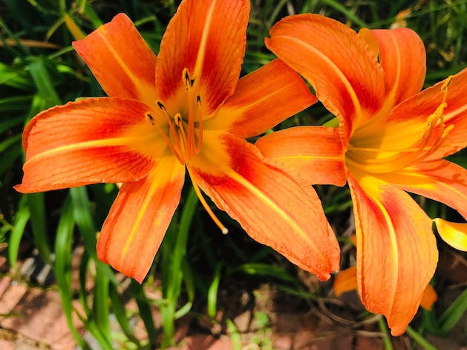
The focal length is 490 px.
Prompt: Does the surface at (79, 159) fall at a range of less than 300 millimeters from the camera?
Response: yep

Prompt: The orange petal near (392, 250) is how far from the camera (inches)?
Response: 7.0 inches

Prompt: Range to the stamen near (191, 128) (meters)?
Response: 0.183 meters

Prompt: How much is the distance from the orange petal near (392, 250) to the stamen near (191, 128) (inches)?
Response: 3.4 inches

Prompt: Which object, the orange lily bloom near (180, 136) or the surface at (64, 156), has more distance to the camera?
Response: the orange lily bloom near (180, 136)

